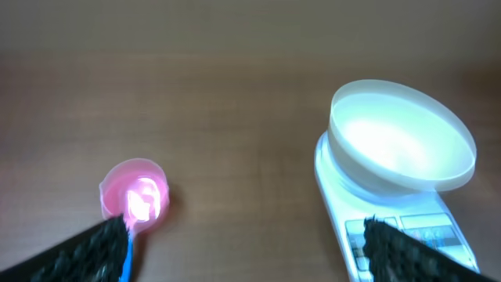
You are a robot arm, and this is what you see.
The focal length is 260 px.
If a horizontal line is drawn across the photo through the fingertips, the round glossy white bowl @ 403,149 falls above it.
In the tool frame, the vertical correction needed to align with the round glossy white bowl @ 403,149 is 3.9 inches down.
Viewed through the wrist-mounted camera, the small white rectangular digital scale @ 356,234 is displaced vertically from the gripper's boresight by 6.1 inches down.
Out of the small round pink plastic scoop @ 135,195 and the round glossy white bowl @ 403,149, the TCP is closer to the small round pink plastic scoop.
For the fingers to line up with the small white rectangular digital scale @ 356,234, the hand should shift 4.9 inches right.
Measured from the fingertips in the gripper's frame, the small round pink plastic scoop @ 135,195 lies 5.7 inches left, 5.0 inches down and 7.2 inches forward.
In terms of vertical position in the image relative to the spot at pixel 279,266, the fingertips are further up.
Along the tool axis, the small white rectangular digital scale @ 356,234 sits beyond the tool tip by 5.8 inches.
